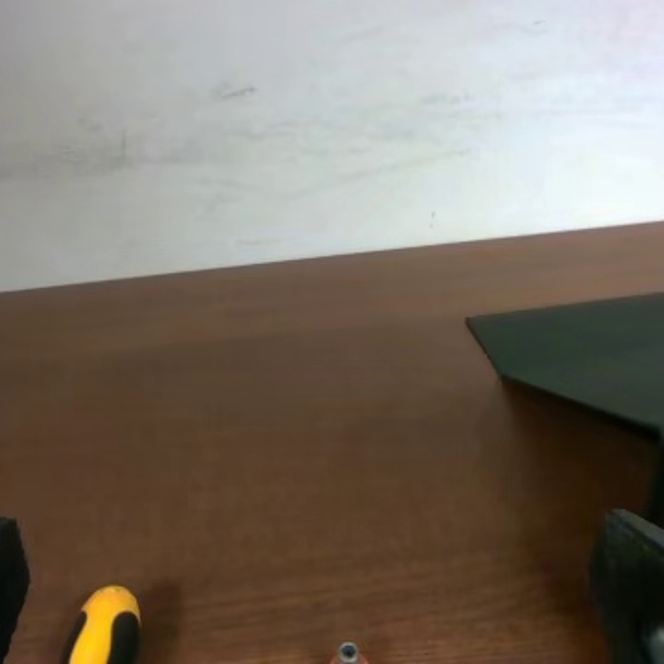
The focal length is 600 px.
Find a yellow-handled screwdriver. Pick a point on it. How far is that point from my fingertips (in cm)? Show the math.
Where the fingertips would meet: at (306, 545), depth ≈ 9.5 cm
Yellow-handled screwdriver: at (107, 633), depth ≈ 23.7 cm
Ahead = object depth - fingertip depth = 23.7 - 9.5 = 14.2 cm
Right of the fingertips ≈ -8.1 cm
Down from the fingertips ≈ 8.6 cm
Straight-line distance = √(ahead² + right² + down²) = √(14.2² + (-8.1)² + 8.6²) = 18.5 cm
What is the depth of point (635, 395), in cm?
32.7
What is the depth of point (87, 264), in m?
0.63
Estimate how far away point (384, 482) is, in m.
0.34
